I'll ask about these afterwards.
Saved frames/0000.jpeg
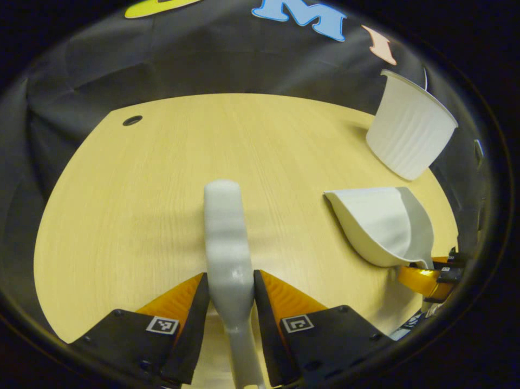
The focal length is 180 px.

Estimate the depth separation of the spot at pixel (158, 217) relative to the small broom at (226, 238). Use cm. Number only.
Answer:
5.7
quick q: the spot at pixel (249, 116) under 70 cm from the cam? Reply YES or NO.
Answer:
YES
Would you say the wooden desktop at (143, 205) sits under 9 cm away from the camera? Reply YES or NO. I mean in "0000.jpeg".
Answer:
NO
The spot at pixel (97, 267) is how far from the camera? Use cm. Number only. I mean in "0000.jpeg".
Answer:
12.1
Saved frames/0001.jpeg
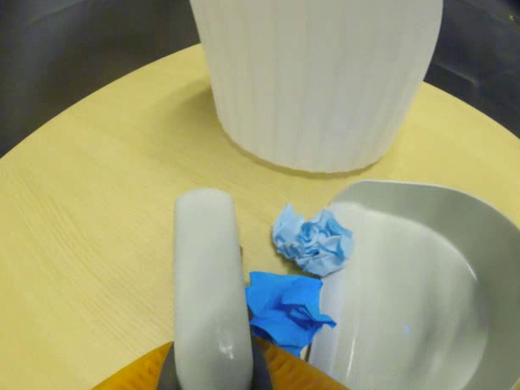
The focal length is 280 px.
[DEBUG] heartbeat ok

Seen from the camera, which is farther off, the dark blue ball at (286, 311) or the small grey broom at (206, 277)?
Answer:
dark blue ball
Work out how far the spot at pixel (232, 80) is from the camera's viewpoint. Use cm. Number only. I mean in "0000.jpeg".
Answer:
39.6
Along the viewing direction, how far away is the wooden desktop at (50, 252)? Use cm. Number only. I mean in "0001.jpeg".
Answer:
17.5
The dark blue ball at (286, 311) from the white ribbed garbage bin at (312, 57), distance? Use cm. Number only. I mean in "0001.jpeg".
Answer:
16.9
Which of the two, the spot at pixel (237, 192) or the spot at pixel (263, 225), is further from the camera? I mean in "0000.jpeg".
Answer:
spot at pixel (263, 225)
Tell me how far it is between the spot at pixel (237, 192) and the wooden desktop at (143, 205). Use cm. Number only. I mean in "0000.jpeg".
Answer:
13.6
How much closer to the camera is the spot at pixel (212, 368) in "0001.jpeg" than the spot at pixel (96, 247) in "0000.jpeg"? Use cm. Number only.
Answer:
4.1
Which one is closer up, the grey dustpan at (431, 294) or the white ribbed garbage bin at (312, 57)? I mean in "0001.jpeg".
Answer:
white ribbed garbage bin
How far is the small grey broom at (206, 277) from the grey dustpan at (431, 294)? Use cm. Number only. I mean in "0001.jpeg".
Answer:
18.3
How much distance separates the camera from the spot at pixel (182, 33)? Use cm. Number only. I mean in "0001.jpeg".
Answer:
43.0
